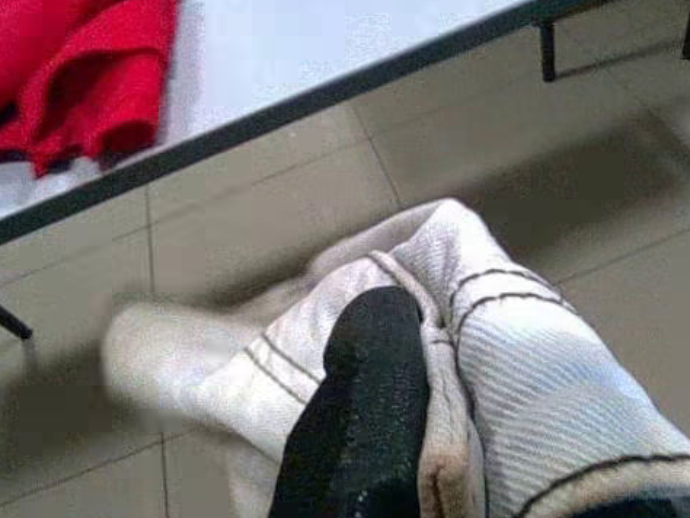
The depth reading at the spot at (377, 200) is 126.7 centimeters.
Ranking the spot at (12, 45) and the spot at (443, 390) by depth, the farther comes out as the spot at (12, 45).
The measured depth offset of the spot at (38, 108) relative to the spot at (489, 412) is 25.7 centimeters.
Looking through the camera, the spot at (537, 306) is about 7.3 centimeters away.
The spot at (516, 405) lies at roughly 6.1 centimeters from the camera.
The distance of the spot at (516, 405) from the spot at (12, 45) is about 37.6 centimeters.
